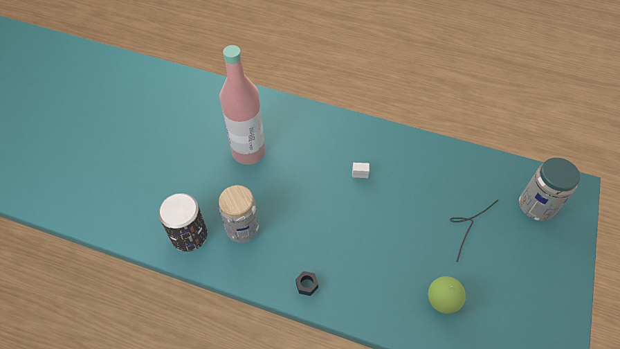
the spot at <559, 186> observed depth (centimetres): 97.6
depth to the jar @ <239, 213> (centimetres): 95.8
depth reading for the nut @ <308, 277> (centimetres): 100.4
